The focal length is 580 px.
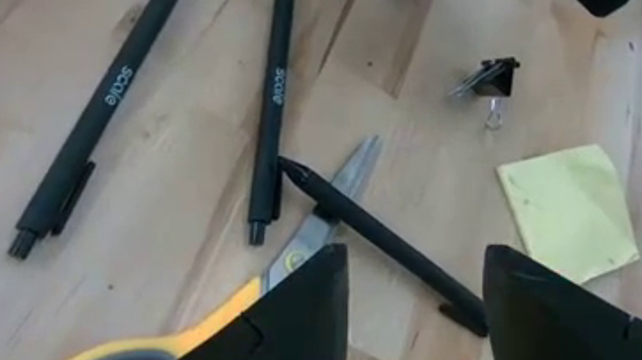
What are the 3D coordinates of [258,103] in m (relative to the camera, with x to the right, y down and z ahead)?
(-0.028, -0.035, 0.265)

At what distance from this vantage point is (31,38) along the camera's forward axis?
23.1cm

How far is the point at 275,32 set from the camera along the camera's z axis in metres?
0.275

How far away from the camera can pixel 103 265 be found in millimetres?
216

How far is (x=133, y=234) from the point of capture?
0.224 m

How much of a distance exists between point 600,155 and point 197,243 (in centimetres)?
24.7

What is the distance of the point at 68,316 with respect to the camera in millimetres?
206

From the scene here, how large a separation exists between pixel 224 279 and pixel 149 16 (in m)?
0.115

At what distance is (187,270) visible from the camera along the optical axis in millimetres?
228

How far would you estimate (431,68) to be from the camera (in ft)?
1.058

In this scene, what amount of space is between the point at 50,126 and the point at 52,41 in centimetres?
3.7

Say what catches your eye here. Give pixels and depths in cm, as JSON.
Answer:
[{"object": "thin dark pen", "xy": [380, 243], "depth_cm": 26.1}]

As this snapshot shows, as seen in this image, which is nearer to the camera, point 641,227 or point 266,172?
point 266,172

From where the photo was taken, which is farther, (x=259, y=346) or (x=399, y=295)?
(x=399, y=295)

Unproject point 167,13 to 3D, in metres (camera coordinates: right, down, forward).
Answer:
(-0.067, -0.073, 0.256)

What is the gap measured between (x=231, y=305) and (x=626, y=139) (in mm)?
305

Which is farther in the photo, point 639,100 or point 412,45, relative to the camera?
point 639,100

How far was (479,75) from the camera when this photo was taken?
32.1 cm
